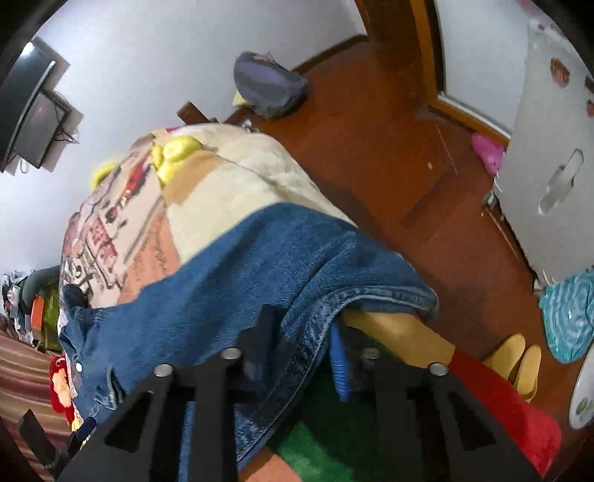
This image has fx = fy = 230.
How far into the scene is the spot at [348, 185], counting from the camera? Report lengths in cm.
81.3

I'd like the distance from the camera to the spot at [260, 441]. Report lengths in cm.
8.2

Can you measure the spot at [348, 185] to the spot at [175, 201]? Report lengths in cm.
68.9

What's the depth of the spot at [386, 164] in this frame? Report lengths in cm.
77.7

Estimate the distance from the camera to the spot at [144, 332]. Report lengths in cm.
13.0

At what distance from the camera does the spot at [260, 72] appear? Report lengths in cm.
97.5

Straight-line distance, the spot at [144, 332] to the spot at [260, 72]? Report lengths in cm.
135.6

